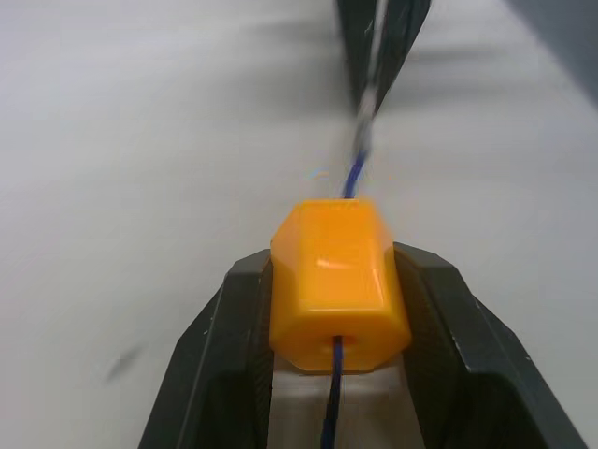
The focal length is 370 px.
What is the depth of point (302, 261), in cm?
8.2
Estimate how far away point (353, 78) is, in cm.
14.2
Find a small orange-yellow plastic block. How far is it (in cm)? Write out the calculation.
Pixel: (334, 285)
Opposite edges: (273, 285), (398, 285)
Apparent size = 398 - 273 = 125 px
Real size ≈ 2.8 cm
Distance = focal length × real size / apparent size = 370 × 2.8 / 125 = 8.3 cm
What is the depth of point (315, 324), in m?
0.074
